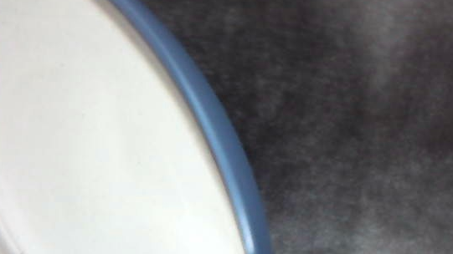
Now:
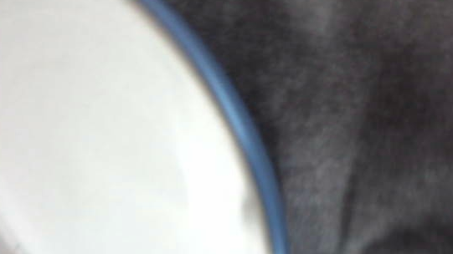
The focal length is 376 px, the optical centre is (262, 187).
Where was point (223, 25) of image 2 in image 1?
[224, 34]
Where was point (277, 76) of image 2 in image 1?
[275, 80]
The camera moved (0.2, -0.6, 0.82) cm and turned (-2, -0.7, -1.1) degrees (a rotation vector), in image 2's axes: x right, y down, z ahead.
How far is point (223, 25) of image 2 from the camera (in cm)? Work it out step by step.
Same point in image 1: (224, 34)
Lens distortion: small
With the camera's turn undone = (224, 34) rotated by (2, 0.7, 1.1) degrees = (231, 18)
Shift in x = 231 - 223 = 8 px, too small to triangulate
Depth by eye ≈ 11.7 cm
